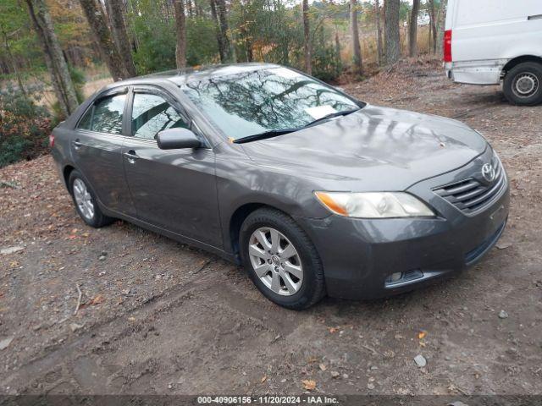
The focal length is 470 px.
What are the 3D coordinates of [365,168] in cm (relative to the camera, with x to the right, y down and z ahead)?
(60, -22, 297)

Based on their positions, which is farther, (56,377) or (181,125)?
(181,125)

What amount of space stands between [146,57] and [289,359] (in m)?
15.4

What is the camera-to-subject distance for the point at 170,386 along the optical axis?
2812 millimetres

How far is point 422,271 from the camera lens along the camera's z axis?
291 centimetres

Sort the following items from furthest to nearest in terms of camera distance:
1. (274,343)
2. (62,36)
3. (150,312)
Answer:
(62,36), (150,312), (274,343)

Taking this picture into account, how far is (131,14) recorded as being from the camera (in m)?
17.9

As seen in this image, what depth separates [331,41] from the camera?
1800 cm

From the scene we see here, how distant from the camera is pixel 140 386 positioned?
2.86 m

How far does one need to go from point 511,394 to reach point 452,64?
745cm

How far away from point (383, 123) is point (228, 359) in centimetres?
222

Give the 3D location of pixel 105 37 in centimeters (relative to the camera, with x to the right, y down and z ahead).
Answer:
(-315, -315, 889)

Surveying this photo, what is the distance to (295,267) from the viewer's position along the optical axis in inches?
124

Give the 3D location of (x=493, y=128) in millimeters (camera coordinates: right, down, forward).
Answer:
(3497, -1179, 7355)

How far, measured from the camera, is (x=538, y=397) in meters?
2.39

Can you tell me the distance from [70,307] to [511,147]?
18.7ft

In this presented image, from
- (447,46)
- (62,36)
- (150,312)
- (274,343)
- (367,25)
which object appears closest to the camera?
(274,343)

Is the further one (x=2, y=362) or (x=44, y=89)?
(x=44, y=89)

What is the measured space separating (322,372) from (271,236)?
3.13 feet

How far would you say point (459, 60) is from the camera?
8492mm

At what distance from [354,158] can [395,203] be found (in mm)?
475

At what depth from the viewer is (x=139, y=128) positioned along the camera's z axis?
427cm
